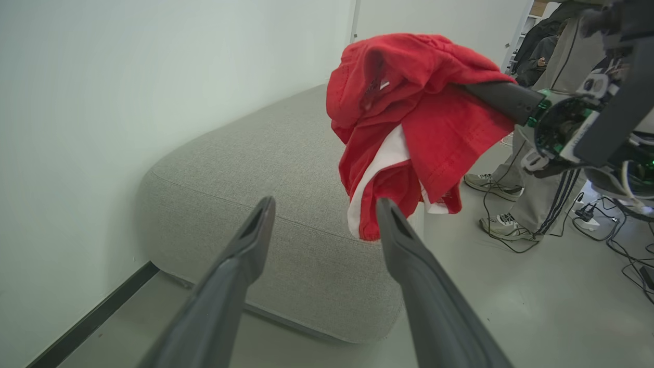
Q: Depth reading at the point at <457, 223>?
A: It's about 40.4 inches away.
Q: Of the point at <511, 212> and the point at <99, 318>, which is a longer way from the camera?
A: The point at <511, 212>, it's more distant.
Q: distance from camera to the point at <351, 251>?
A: 15.4 inches, roughly.
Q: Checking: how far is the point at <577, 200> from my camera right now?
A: Roughly 46.7 inches from the viewpoint.
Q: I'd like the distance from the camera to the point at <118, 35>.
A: The camera is 16.0 inches from the point at <118, 35>.
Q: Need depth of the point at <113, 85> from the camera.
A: 16.6 inches, roughly.
